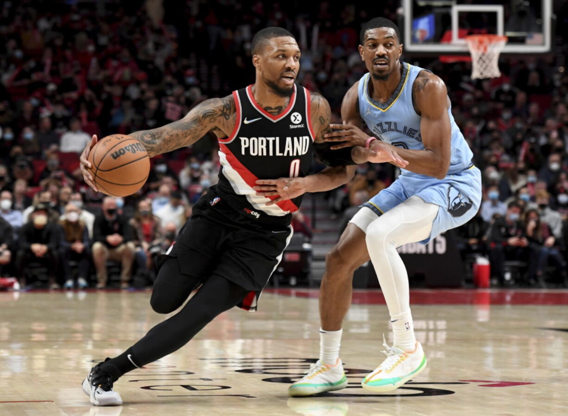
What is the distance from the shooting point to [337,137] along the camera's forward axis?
15.5 ft

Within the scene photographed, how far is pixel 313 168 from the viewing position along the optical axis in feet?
56.2

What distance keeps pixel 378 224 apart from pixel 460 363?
1595 millimetres

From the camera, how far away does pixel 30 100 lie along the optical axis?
1741cm

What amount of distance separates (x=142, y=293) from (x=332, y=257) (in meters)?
7.95

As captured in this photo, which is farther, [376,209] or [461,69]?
[461,69]

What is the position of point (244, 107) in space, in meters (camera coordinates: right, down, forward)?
(-0.21, -0.55, 4.54)

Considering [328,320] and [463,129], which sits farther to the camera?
[463,129]

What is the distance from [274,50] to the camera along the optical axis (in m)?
4.48

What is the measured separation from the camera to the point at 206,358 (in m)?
5.90

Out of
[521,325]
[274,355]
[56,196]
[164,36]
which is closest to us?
[274,355]

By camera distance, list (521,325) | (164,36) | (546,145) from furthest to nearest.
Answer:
1. (164,36)
2. (546,145)
3. (521,325)

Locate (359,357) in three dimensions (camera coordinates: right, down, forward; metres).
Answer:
(0.55, 1.10, 6.07)

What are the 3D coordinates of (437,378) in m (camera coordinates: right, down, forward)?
(0.95, 1.06, 5.12)

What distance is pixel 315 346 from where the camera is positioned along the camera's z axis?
6.68 m

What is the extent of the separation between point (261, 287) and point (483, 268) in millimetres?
10086

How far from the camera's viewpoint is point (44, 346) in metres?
6.46

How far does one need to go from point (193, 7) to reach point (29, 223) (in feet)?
35.7

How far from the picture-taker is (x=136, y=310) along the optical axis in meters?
9.61

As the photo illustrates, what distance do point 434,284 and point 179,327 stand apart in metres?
9.53

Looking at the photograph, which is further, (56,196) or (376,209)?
(56,196)

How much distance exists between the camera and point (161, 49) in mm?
20578

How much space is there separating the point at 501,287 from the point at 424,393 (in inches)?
406
